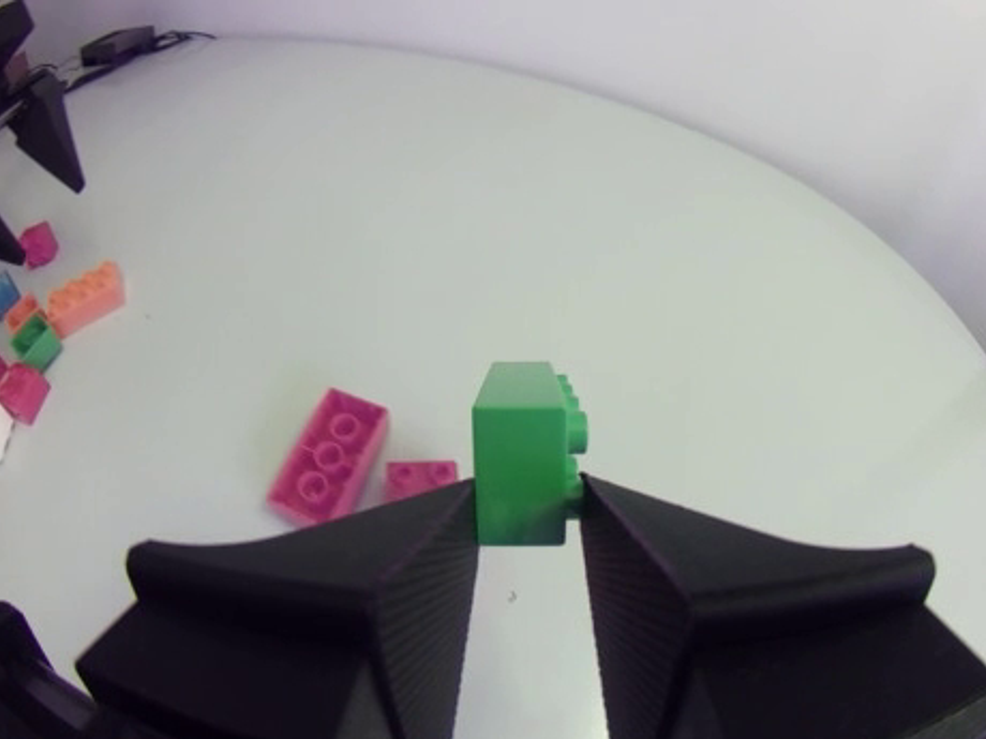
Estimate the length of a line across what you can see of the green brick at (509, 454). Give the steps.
Physical size ≈ 2.2 cm
Endpoints: (474, 454), (571, 454)
Apparent size = 571 − 474 = 97 px
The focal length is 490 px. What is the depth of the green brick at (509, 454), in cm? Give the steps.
Distance from the camera = focal length × physical size ÷ apparent size = 490 × 2.2 ÷ 97 = 11.1 cm
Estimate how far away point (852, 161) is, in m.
0.532
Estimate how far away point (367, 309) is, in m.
0.276
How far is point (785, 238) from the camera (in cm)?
43.8
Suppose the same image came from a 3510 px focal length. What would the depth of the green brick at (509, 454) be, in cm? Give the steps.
Distance from the camera = focal length × physical size ÷ apparent size = 3510 × 2.2 ÷ 97 = 79.6 cm
